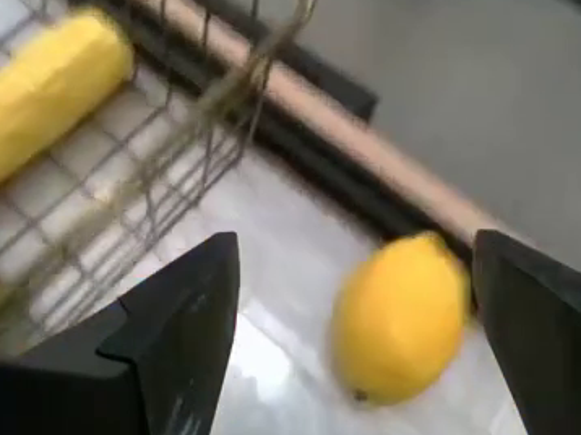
Operator: How far is the lemon near (400,318) displaced sideways from the gripper fingers?
Robot: right by 2.5 centimetres
Operator: Estimate how much forward motion is left before the fingertips come level with the lemon near (400,318).
Robot: 8.0 centimetres
Operator: Identify whether the end effector should move up or down in the wrist image to point at the lemon near (400,318).
Robot: down
